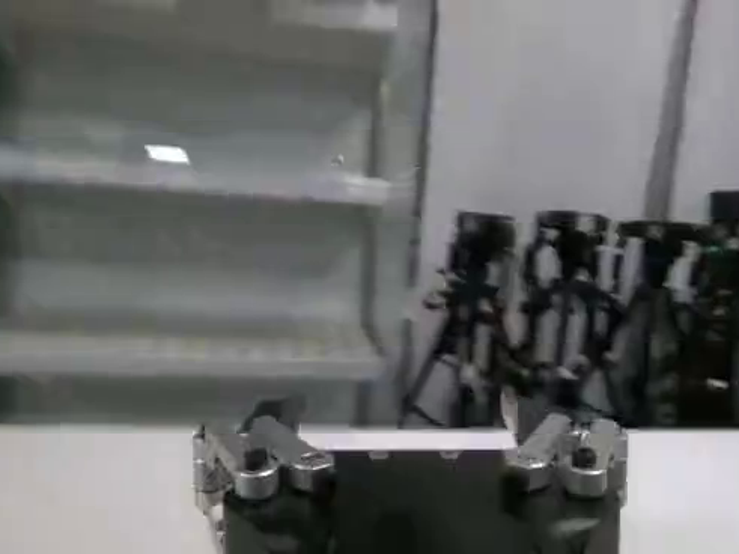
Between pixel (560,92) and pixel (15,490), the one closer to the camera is pixel (15,490).
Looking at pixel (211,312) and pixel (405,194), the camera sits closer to pixel (405,194).
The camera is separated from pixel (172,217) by 1.3 m.
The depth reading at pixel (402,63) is 1.1 m.
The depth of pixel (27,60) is 1.2 m.
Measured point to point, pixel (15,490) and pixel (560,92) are 1.7 m apart.
